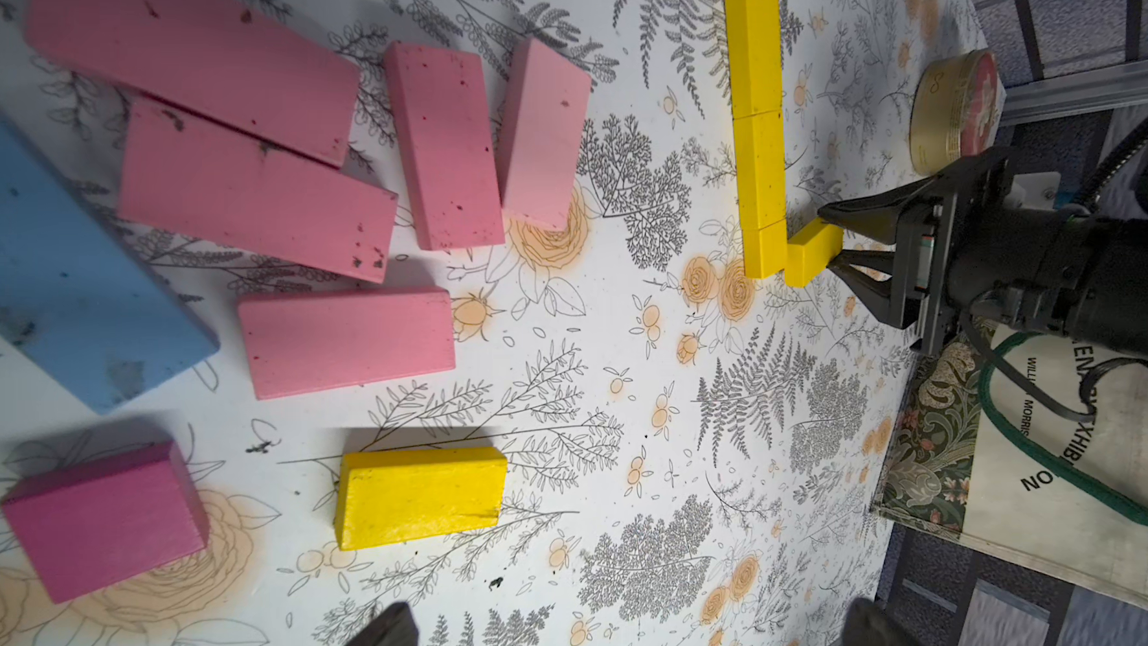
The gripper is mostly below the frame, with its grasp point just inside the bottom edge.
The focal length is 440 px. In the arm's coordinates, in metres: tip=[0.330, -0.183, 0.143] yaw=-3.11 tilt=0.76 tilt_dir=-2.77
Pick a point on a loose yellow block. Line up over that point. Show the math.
Loose yellow block: pixel (419, 497)
Where the gripper would land: (442, 459)
Offset right in the picture ~ -0.009 m
Offset up in the picture ~ -0.013 m
Picture right, in the arm's axes = (cos(yaw), sin(yaw)) = (cos(-3.11), sin(-3.11)) = (-1.000, -0.032)
Picture up, in the arm's axes = (-sin(yaw), cos(yaw)) = (0.032, -1.000)
Move = offset right * picture right + offset up * picture up = -0.009 * (-1.000, -0.032) + (-0.013) * (0.032, -1.000) = (0.009, 0.013) m
Goal = tip + move = (0.330, -0.183) + (0.009, 0.013) = (0.339, -0.170) m
Distance to move = sqrt(0.009**2 + 0.013**2) = 0.016 m
Lined up already (within 0.02 m)? 0.016 < 0.02, so yes
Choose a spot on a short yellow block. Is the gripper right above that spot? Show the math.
Short yellow block: pixel (813, 254)
Where the gripper would land: (442, 459)
Offset right in the picture ~ 0.263 m
Offset up in the picture ~ 0.074 m
Picture right, in the arm's axes = (cos(yaw), sin(yaw)) = (cos(-3.11), sin(-3.11)) = (-1.000, -0.032)
Picture up, in the arm's axes = (-sin(yaw), cos(yaw)) = (0.032, -1.000)
Move = offset right * picture right + offset up * picture up = 0.263 * (-1.000, -0.032) + 0.074 * (0.032, -1.000) = (-0.261, -0.082) m
Goal = tip + move = (0.330, -0.183) + (-0.261, -0.082) = (0.069, -0.265) m
Distance to move = sqrt((-0.261)**2 + (-0.082)**2) = 0.274 m
Lined up (within 0.02 m)? 0.274 >= 0.02, so no
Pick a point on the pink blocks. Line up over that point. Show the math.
Pink blocks: pixel (440, 148)
Where the gripper would land: (442, 459)
Offset right in the picture ~ 0.008 m
Offset up in the picture ~ 0.106 m
Picture right, in the arm's axes = (cos(yaw), sin(yaw)) = (cos(-3.11), sin(-3.11)) = (-1.000, -0.032)
Picture up, in the arm's axes = (-sin(yaw), cos(yaw)) = (0.032, -1.000)
Move = offset right * picture right + offset up * picture up = 0.008 * (-1.000, -0.032) + 0.106 * (0.032, -1.000) = (-0.005, -0.106) m
Goal = tip + move = (0.330, -0.183) + (-0.005, -0.106) = (0.325, -0.289) m
Distance to move = sqrt((-0.005)**2 + (-0.106)**2) = 0.106 m
Lined up already (within 0.02 m)? 0.106 >= 0.02, so no
